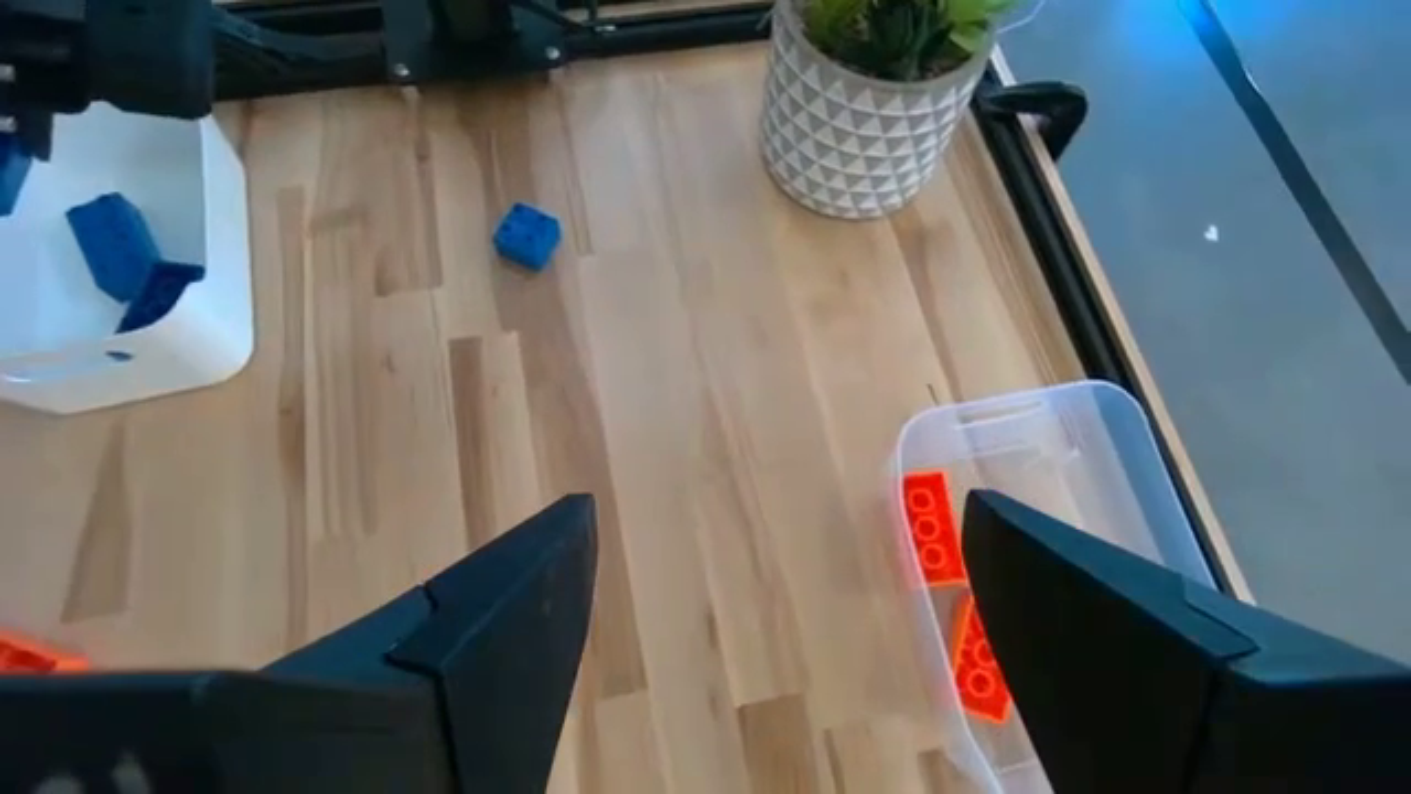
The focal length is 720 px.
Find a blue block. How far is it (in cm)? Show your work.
Location: (525, 234)
Edges: (500, 223), (553, 250)
Apparent span = √((553 − 500)² + (250 − 223)²) = 59 px
Actual span ≈ 3.9 cm
Depth = focal length × actual span / apparent span = 720 × 3.9 / 59 = 47.6 cm
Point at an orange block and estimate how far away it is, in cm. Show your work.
Location: (922, 484)
Edges: (920, 473), (944, 583)
Apparent span = √((944 − 920)² + (583 − 473)²) = 113 px
Actual span ≈ 6.4 cm
Depth = focal length × actual span / apparent span = 720 × 6.4 / 113 = 40.8 cm
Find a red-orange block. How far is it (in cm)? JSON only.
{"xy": [40, 653], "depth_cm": 35.9}
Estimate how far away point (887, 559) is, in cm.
43.1
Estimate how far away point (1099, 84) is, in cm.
178.6
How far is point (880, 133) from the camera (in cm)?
42.9
